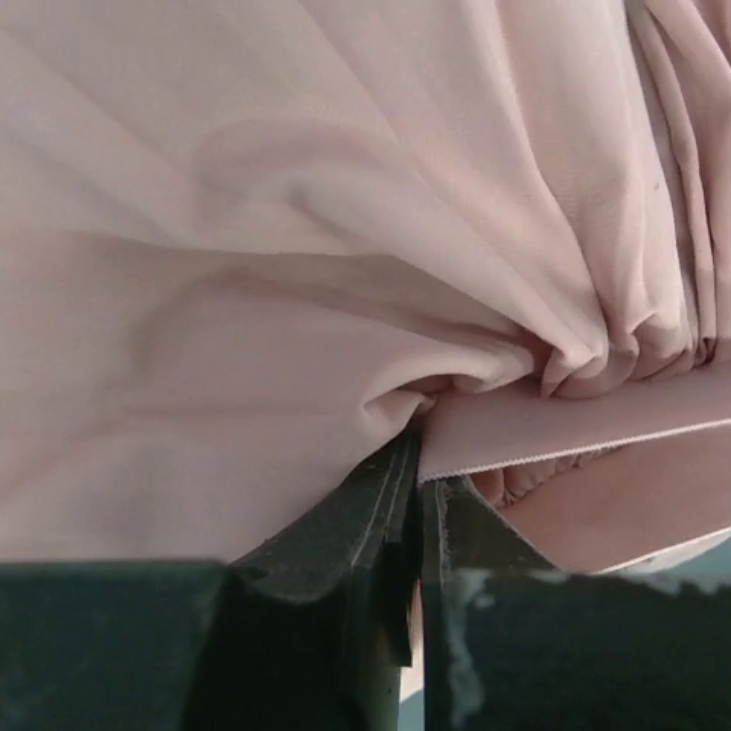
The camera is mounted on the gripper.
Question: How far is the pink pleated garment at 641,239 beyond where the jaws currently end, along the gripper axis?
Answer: 2.2 centimeters

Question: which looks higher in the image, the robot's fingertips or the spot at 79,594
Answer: the robot's fingertips

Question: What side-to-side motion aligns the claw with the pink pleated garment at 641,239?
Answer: 4.4 centimeters right

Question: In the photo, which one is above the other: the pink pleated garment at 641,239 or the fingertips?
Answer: the pink pleated garment at 641,239

